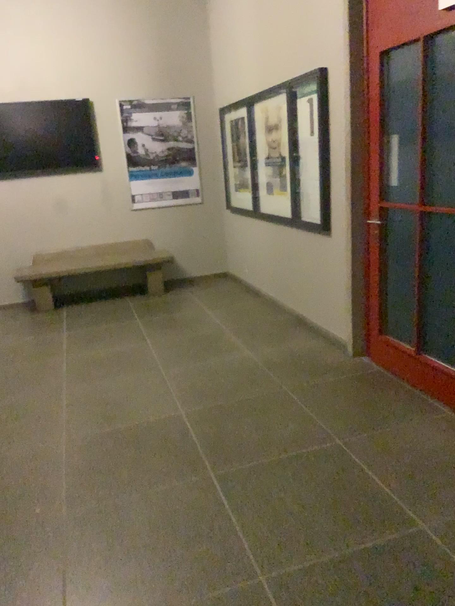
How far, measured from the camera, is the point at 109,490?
2395mm

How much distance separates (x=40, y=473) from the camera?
258 centimetres

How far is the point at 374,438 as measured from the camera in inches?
103

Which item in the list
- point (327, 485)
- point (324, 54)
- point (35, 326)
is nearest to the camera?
point (327, 485)

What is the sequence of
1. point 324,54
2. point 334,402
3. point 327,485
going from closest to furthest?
point 327,485
point 334,402
point 324,54

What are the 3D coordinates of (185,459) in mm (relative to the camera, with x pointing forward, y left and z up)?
(2588, 212, -830)

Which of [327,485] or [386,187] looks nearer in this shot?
[327,485]

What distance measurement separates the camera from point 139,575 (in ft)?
6.21

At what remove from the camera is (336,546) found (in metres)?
1.94

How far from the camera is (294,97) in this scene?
393cm

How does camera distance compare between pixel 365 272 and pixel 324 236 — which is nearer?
pixel 365 272

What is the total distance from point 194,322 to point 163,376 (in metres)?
1.15

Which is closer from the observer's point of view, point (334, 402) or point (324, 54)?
point (334, 402)

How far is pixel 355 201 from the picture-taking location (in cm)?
335

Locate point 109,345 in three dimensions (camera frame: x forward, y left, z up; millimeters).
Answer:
(4289, 990, -416)

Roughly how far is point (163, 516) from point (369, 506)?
2.87 feet

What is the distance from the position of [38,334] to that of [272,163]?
106 inches

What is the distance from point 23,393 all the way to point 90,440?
967 millimetres

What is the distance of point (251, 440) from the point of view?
2713 millimetres

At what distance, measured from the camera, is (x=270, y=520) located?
6.90 ft

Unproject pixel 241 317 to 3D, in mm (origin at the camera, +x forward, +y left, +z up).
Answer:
(4703, -141, -193)

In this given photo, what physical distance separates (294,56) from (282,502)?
319 cm

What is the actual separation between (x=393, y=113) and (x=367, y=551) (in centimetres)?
250
